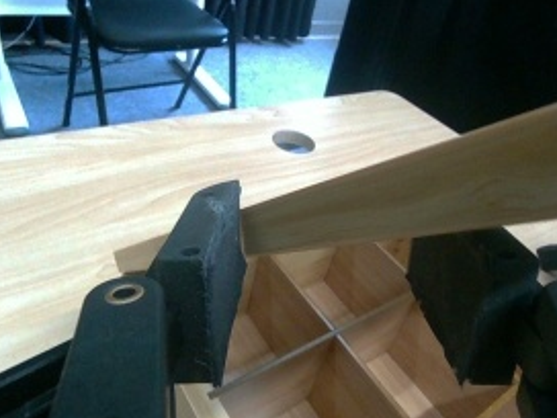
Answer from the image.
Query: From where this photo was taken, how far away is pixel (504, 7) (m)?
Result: Looks like 1.28m.
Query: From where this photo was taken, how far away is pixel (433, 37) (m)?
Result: Looks like 1.45m.
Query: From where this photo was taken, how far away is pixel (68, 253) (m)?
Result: Looks like 0.33m.
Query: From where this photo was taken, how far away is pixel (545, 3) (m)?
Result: Looks like 1.18m.
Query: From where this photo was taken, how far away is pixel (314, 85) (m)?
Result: Looks like 2.08m.
